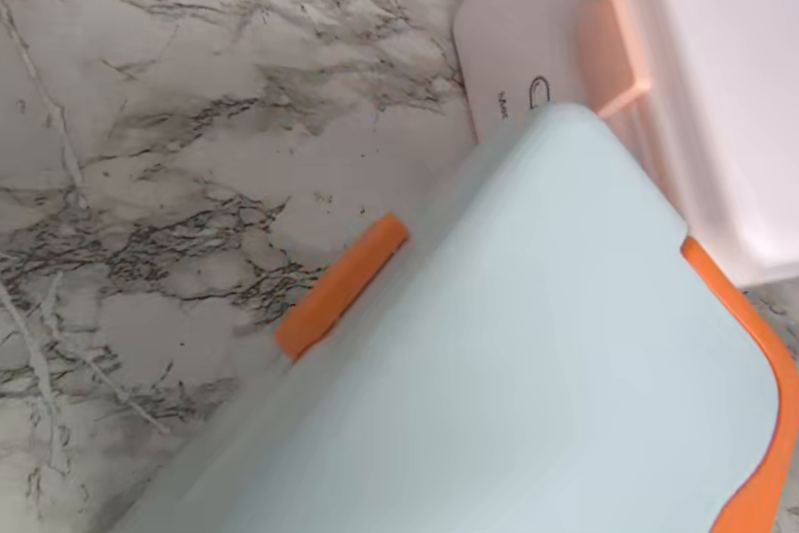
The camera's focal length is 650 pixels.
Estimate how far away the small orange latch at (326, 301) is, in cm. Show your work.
Actual size ≈ 5.0 cm
Edges: (283, 350), (399, 221)
Size in pixels = √((399 - 283)² + (350 - 221)²) = 173 px
Distance = focal length × actual size / size in pixels = 650 × 5.0 / 173 = 18.8 cm
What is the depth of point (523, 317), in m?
0.188
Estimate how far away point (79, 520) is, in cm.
25.0
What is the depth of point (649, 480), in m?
0.196
